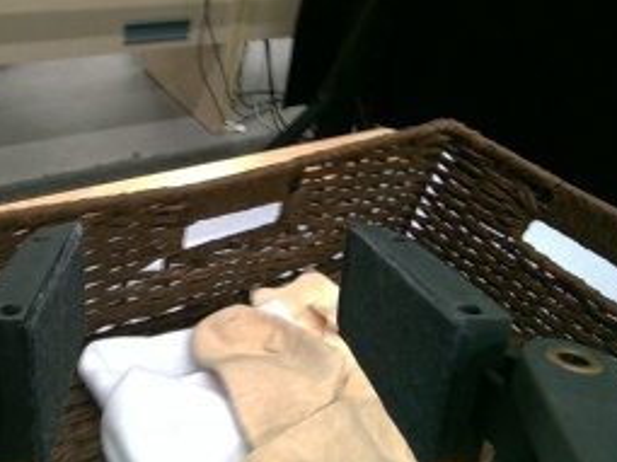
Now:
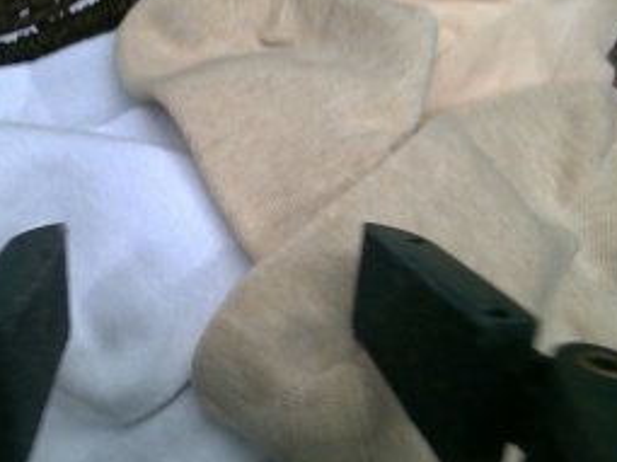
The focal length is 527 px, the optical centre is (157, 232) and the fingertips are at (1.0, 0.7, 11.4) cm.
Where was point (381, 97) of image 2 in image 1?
[315, 387]
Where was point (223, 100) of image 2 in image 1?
[246, 376]
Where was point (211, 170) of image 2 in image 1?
[238, 407]
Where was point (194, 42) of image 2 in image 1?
[231, 342]
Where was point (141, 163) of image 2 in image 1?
[204, 399]
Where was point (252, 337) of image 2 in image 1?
out of view
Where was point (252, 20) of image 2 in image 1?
[261, 337]
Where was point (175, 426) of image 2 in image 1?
out of view
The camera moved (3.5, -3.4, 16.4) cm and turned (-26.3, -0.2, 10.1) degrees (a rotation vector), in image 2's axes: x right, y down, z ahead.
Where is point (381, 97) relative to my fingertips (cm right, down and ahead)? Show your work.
In image 1: (315, 387)
Lens distortion: small
Without the rotation = (315, 387) rotated by (26.3, 0.2, -10.1) degrees = (318, 111)
Parallax in x = 318 − 381 = -63 px
Pixels from centre = 318 − 157 = 161 px
Depth = (focal length × move right − pixels from centre × move ahead) / parallax = (527 × 3.5 − 161 × 16.4) / (-63) = (1844.5 − 2640.4) / (-63) = -795.9 / (-63) = 12.6 cm
Right of the camera = (x − centre x) × depth / focal length = (381 − 157) × 12.6 / 527 = 5.4 cm
Down from the camera = (y − centre y) × depth / focal length = (97 − 232) × 12.6 / 527 = -3.2 cm
From the fingertips = (right, down, depth) − fingertips = (5.4, -3.2, 12.6) − (1.0, 0.7, 11.4) = (4.4, -3.9, 1.2) cm
Between the fingers? no
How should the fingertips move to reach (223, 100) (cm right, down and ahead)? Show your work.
In image 1: (246, 376)
Lens distortion: small
Without the rotation = (246, 376) rotated by (26.3, 0.2, -10.1) degrees = (249, 113)
Parallax in x = 249 − 223 = 26 px
Pixels from centre = 249 − 157 = 92 px
Depth = (focal length × move right − pixels from centre × move ahead) / parallax = (527 × 3.5 − 92 × 16.4) / 26 = (1844.5 − 1508.8) / 26 = 335.7 / 26 = 12.9 cm
Right of the camera = (x − centre x) × depth / focal length = (223 − 157) × 12.9 / 527 = 1.6 cm
Down from the camera = (y − centre y) × depth / focal length = (100 − 232) × 12.9 / 527 = -3.2 cm
From the fingertips = (right, down, depth) − fingertips = (1.6, -3.2, 12.9) − (1.0, 0.7, 11.4) = (0.6, -3.9, 1.5) cm
Between the fingers? no
